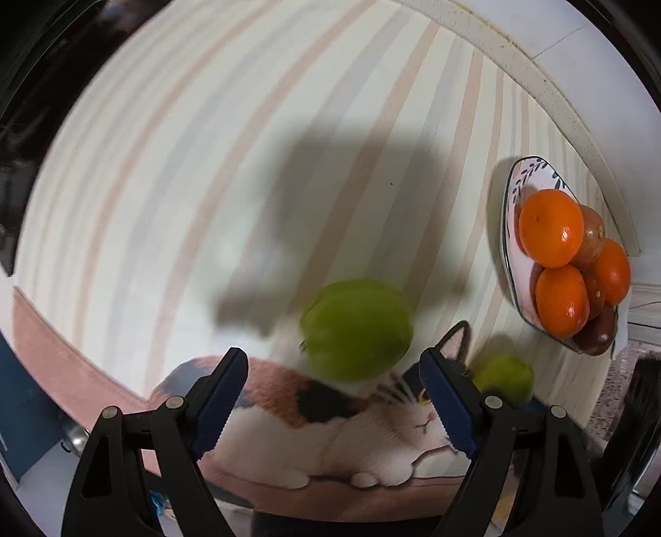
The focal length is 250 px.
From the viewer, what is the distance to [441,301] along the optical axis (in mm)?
173

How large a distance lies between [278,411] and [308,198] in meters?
0.143

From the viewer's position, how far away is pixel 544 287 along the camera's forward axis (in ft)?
0.517

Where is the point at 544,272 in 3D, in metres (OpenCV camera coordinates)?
(0.184, -0.006, 0.162)

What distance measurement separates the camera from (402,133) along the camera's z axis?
0.534ft

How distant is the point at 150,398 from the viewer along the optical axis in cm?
13.7

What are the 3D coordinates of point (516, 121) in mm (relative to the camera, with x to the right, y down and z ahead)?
(209, -180, 188)

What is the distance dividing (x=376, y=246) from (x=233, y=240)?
9.1cm

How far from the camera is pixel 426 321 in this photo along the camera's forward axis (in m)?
0.171

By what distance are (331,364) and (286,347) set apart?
47 millimetres

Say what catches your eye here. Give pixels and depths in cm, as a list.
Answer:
- striped cloth (248,144): 14.4 cm
- printed cat (330,418): 16.2 cm
- green apple (357,329): 11.2 cm
- fruit dish (533,173): 17.0 cm

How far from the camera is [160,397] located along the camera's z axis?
13.9cm

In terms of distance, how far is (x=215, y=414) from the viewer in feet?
0.243

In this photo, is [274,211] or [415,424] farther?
[415,424]

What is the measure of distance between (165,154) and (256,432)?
20.8 centimetres

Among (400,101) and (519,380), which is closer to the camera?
(519,380)

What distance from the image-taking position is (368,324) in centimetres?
11.2

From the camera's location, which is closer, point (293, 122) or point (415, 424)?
point (293, 122)
